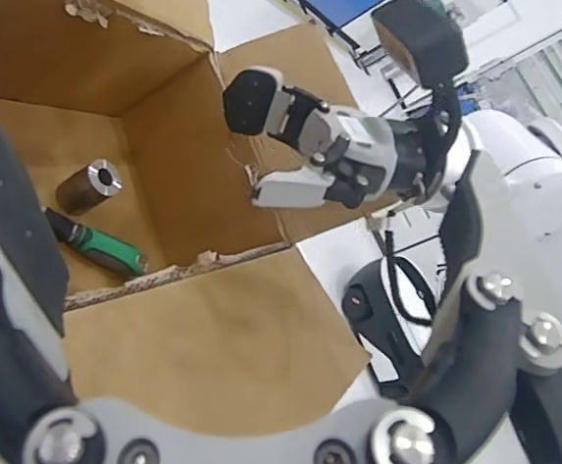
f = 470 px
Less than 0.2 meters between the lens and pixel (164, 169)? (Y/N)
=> N
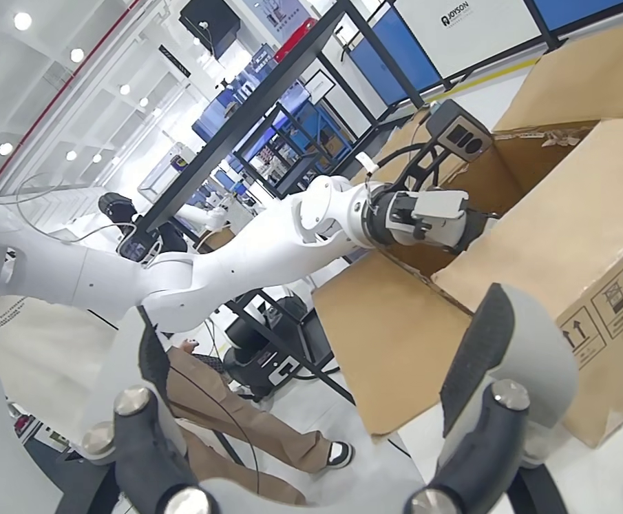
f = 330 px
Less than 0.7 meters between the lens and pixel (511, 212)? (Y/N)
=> Y
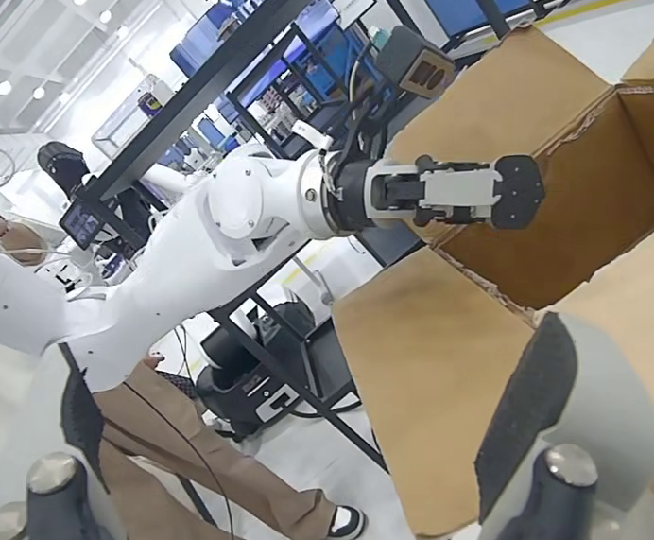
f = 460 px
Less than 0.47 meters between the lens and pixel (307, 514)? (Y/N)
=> N
